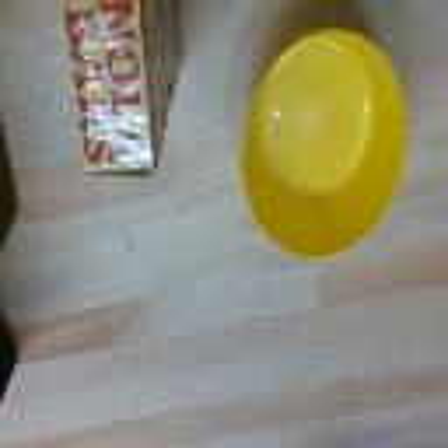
- how wide is the yellow bowl, more than 20 centimeters?
- No
- How far is the yellow bowl from me, looking through this camera?
- About 32.0 centimeters from the camera.
